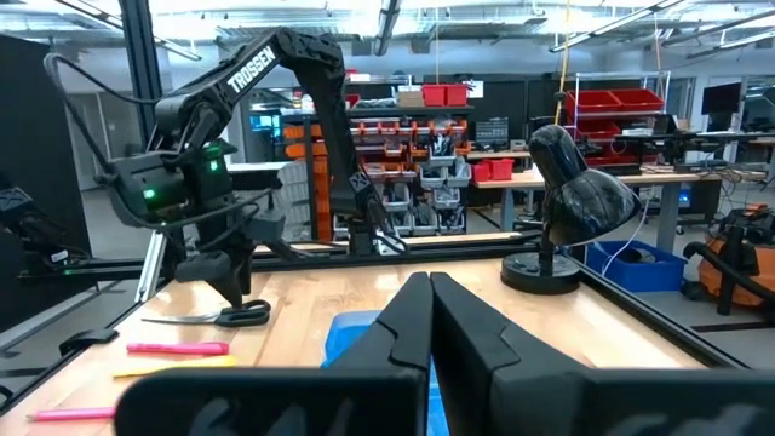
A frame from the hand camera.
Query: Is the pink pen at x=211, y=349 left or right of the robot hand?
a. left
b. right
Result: a
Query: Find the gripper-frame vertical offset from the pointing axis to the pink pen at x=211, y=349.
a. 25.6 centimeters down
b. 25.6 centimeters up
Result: a
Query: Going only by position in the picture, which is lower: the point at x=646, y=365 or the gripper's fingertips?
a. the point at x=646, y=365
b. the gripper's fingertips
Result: a
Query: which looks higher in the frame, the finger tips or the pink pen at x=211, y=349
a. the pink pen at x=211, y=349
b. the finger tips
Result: b
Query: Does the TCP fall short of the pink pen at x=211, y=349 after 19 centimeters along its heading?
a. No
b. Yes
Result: b
